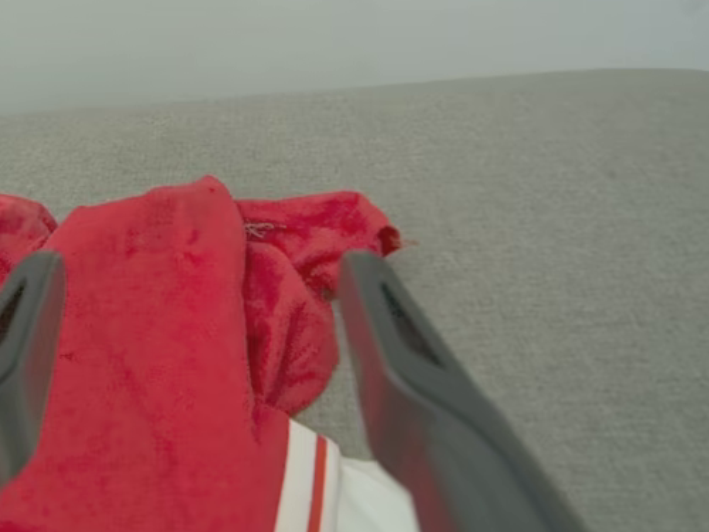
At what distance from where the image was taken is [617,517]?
250 mm

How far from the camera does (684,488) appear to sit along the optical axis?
260 mm

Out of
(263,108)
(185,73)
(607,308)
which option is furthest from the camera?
(185,73)

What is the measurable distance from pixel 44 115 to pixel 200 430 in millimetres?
326

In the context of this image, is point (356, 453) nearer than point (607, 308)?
Yes

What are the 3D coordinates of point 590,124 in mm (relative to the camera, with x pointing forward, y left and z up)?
(442, -136, 85)

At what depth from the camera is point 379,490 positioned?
239 millimetres

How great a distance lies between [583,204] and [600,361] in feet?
0.344

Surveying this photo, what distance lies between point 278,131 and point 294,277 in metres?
0.176

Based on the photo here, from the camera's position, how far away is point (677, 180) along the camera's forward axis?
0.397m

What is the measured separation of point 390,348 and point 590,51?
0.662m

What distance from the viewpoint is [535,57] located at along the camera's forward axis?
682 mm

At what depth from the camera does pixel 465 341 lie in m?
0.299

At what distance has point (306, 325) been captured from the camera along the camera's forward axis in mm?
274

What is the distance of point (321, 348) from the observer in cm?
27.7

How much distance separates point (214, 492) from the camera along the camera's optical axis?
22.2cm

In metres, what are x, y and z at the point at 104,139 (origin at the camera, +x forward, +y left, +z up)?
(0.421, 0.159, 0.082)

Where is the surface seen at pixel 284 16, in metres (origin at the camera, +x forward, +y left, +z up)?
(0.619, 0.062, 0.227)

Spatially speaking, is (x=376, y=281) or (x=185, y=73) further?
(x=185, y=73)

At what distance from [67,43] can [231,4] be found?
0.159m

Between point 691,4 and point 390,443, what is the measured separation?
0.694m

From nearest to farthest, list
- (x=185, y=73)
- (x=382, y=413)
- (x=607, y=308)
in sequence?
(x=382, y=413), (x=607, y=308), (x=185, y=73)

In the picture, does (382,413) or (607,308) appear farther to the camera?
(607,308)
